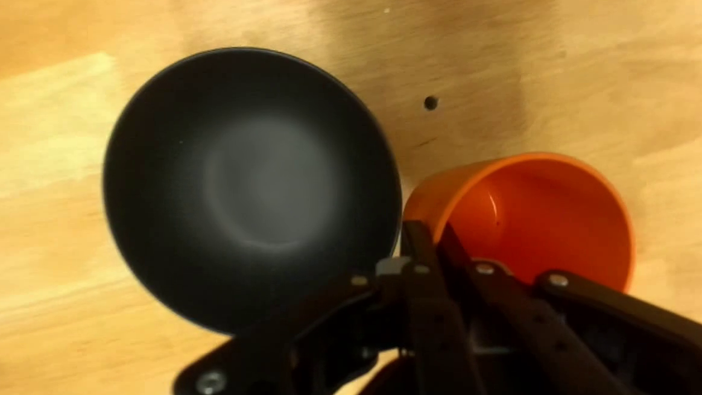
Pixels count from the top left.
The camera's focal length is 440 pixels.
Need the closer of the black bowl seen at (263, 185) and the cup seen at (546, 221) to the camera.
cup
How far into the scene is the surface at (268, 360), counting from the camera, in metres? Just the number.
0.090
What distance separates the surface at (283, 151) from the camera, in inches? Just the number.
12.2
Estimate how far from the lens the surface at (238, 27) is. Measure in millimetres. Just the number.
296
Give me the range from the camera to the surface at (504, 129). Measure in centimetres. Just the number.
30.2
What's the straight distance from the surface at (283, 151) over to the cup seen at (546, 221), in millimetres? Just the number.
178
